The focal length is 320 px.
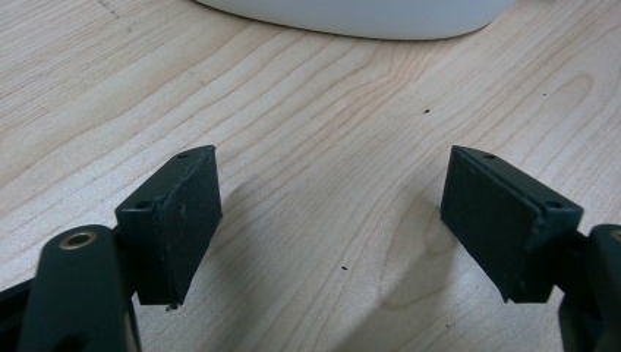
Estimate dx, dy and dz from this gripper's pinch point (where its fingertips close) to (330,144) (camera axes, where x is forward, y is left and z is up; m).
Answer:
(0.006, 0.003, 0.014)

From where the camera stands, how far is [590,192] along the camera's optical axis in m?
0.11

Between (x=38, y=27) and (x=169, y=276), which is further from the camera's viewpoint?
(x=38, y=27)

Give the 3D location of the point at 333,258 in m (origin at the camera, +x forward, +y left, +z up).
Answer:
(0.100, -0.007, -0.026)

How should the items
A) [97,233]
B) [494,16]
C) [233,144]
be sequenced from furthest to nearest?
[494,16]
[233,144]
[97,233]

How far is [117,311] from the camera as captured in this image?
1.89 inches

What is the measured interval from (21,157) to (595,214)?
0.20 metres

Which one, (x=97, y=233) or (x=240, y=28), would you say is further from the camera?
(x=240, y=28)

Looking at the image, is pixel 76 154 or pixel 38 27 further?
pixel 38 27

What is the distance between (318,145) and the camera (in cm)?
11.7

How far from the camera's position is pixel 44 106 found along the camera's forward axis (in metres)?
0.12

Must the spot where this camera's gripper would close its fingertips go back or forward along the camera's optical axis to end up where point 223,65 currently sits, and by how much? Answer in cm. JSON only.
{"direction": "forward", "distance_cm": 2.1}

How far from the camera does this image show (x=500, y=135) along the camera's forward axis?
0.12 m

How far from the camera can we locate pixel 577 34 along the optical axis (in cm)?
14.3

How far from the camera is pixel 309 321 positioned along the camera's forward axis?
9.2 cm

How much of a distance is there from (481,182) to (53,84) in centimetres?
15.8

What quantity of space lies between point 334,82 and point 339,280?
0.08 metres

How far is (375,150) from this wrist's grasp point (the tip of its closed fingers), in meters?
0.02

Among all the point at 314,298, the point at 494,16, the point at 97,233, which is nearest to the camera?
the point at 97,233

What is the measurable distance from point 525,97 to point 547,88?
11 mm

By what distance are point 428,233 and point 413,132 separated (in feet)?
0.13

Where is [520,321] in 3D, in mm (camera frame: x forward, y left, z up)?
(92, -62, -43)

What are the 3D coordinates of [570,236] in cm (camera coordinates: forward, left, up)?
(6.1, -5.0, -1.2)

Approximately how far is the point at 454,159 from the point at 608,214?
2.66 inches

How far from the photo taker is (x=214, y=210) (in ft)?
0.31

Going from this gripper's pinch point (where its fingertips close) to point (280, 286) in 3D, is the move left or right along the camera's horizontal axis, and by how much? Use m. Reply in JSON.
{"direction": "left", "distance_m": 0.019}

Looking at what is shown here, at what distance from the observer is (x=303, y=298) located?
95 mm
